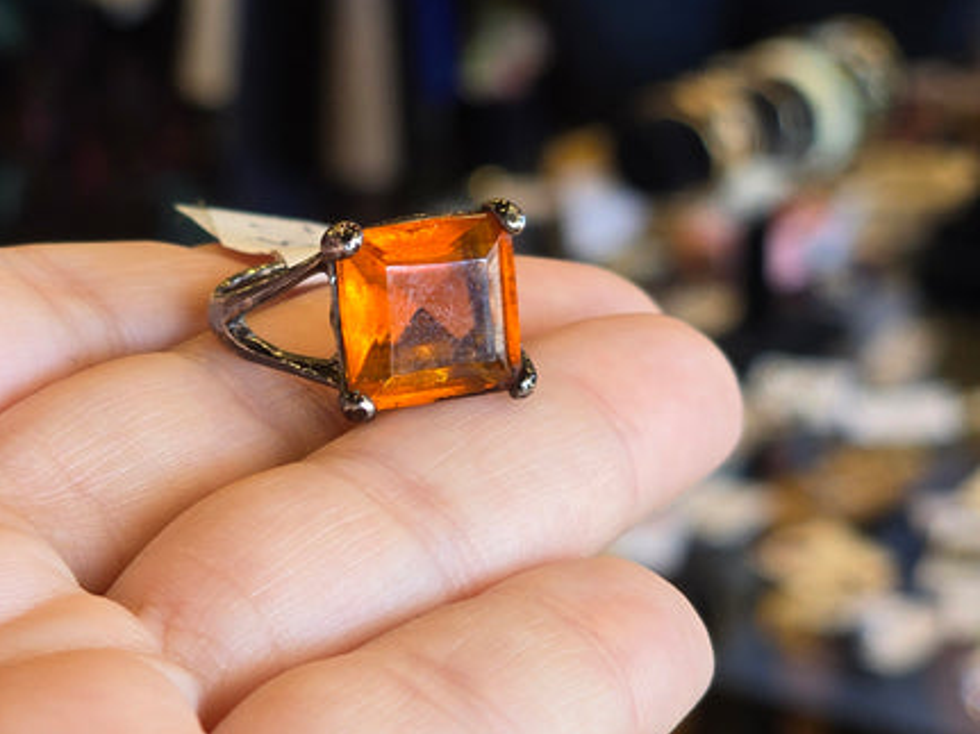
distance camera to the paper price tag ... 9.4 inches
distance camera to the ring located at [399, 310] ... 8.6 inches
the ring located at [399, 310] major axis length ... 1.1 inches
